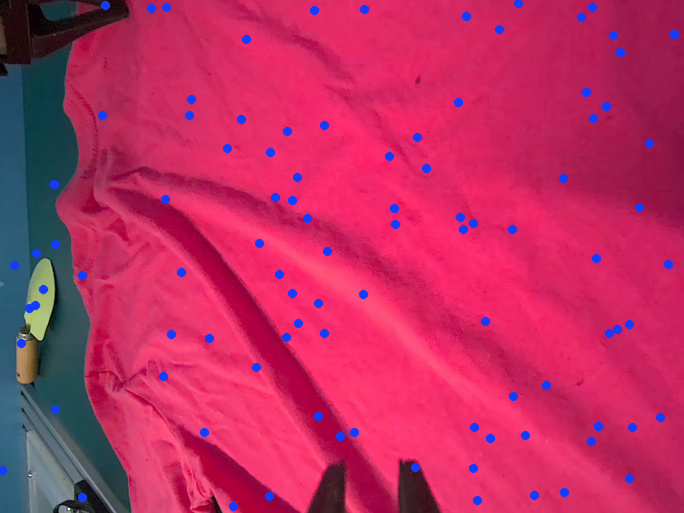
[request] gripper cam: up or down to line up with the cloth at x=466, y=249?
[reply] Go up to aim at the cloth at x=466, y=249.
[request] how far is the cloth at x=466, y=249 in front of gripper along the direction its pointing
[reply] 9.6 centimetres or so.
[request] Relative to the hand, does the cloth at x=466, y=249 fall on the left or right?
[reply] Confirmed: right.
